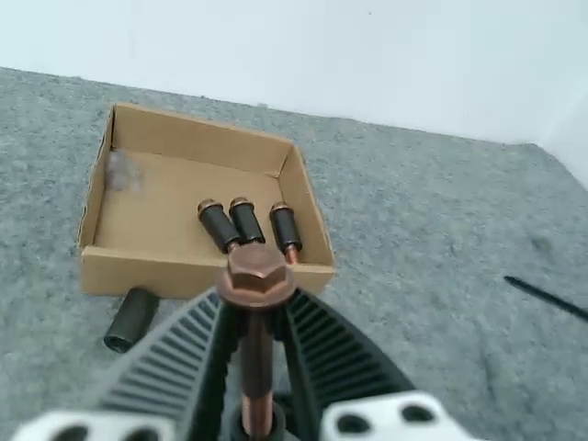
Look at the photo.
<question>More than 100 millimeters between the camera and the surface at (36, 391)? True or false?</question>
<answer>True</answer>
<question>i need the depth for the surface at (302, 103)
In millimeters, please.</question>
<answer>About 518 millimeters</answer>
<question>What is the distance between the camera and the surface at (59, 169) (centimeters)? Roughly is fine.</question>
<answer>About 31 centimeters</answer>
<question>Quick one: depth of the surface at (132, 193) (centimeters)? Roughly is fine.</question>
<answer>About 33 centimeters</answer>
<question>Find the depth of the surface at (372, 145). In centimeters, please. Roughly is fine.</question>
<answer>About 50 centimeters</answer>
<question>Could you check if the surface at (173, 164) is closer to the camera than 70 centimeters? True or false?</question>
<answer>True</answer>
